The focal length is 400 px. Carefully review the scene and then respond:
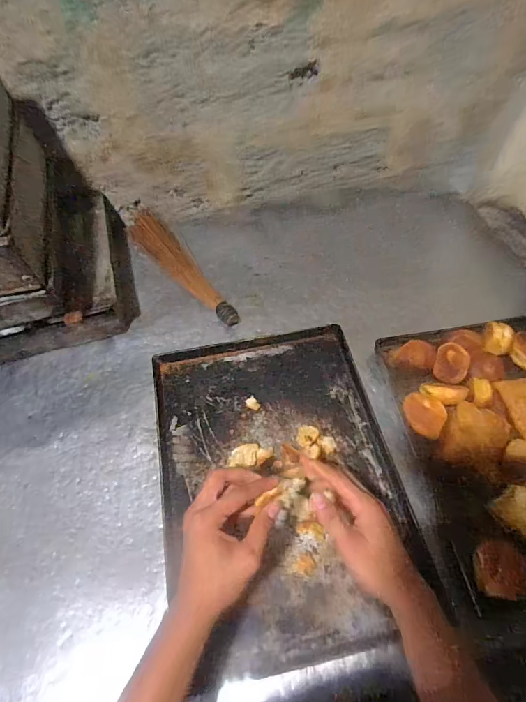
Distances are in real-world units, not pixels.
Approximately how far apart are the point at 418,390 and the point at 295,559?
318mm

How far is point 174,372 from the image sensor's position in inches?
27.29

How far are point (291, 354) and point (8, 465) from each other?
50.2cm

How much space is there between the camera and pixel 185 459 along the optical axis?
0.619 metres

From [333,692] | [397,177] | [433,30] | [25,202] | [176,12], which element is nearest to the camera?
[333,692]

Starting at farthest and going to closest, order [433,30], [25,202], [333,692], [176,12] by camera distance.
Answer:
[433,30], [176,12], [25,202], [333,692]

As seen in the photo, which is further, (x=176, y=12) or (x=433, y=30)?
(x=433, y=30)

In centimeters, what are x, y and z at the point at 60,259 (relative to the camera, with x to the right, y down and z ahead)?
(-34.9, -15.8, 68.2)

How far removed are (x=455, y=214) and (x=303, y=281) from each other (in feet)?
1.275

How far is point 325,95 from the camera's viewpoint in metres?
0.795

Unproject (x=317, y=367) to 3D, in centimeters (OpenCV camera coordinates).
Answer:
(9.6, 2.9, 70.2)

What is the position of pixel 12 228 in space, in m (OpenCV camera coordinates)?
(-0.311, -0.152, 0.491)

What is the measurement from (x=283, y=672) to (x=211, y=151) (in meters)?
0.884

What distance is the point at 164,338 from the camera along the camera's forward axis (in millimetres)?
743

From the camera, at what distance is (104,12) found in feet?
1.954

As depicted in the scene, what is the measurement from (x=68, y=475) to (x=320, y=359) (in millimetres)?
455

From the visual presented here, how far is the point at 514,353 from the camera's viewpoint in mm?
670

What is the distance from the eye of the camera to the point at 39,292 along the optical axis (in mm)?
551

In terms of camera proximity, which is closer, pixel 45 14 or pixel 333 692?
pixel 333 692

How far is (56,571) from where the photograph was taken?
55.5cm

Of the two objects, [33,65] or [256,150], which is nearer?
[33,65]

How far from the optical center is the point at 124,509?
1.950 ft

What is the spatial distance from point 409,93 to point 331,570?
3.019 feet
